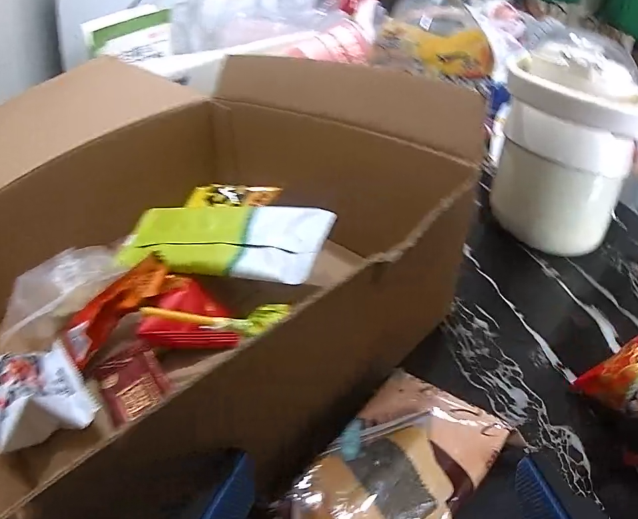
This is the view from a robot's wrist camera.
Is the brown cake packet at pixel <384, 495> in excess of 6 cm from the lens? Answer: Yes
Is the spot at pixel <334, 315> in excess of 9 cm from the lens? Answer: Yes
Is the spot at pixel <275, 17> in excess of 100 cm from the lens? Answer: No
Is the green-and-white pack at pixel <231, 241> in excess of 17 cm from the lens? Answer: Yes
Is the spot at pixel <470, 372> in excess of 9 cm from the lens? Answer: Yes
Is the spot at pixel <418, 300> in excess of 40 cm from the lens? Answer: No
